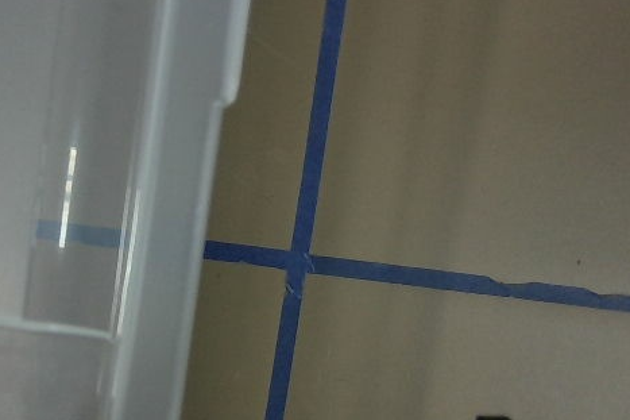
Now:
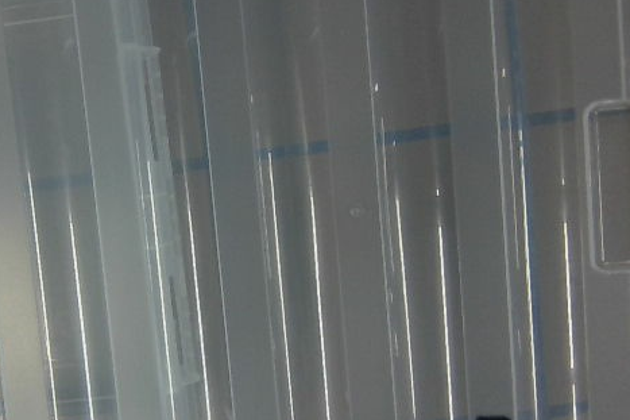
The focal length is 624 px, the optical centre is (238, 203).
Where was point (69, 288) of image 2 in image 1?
out of view
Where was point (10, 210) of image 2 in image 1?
out of view
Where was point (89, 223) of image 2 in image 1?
out of view
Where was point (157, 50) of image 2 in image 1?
out of view
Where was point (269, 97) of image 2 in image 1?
out of view
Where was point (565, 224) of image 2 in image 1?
out of view
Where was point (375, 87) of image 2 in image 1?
out of view
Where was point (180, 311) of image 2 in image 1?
out of view
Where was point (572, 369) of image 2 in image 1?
out of view
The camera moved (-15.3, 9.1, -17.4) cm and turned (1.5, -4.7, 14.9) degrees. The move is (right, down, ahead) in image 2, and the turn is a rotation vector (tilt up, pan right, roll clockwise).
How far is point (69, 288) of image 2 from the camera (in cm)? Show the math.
Same point in image 1: out of view, so can't triangulate
Depth by eye ≈ 33.5 cm
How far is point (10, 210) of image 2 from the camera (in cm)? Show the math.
Same point in image 1: out of view, so can't triangulate
Depth by eye ≈ 33.4 cm
